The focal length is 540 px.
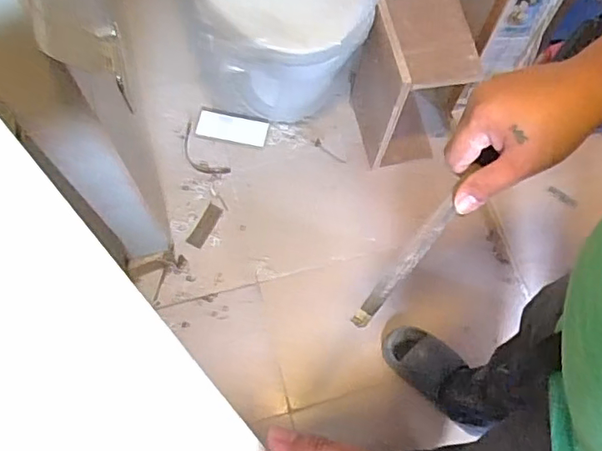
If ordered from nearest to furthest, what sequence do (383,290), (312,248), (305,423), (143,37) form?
1. (383,290)
2. (305,423)
3. (312,248)
4. (143,37)

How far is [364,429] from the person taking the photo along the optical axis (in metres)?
1.231

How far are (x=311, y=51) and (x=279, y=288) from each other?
22.11 inches

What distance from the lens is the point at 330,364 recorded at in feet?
4.178

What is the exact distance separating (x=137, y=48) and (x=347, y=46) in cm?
78.8

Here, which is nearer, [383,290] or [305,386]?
[383,290]

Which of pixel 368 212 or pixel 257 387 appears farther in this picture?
pixel 368 212

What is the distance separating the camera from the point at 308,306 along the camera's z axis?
4.278 ft

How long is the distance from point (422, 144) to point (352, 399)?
0.684 m

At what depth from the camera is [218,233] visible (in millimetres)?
1348

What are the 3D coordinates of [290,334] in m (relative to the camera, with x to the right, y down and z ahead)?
(-0.025, 0.258, 1.280)

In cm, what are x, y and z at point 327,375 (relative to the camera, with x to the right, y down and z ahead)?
(6.1, 35.1, 126.5)

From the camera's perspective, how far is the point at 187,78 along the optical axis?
1652mm

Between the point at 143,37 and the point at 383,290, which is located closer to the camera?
the point at 383,290

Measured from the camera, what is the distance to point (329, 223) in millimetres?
1373

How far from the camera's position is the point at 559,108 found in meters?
0.374

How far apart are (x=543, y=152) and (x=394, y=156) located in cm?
106.4

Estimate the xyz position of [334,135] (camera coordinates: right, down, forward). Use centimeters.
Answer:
(9.0, -24.1, 144.2)

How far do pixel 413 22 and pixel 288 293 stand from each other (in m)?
0.668

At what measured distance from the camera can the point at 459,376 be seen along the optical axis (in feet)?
3.782

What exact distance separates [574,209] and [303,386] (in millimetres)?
789

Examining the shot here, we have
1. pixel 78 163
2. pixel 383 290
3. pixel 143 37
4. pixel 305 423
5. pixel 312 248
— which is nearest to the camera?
pixel 383 290

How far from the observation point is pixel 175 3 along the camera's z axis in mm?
1582
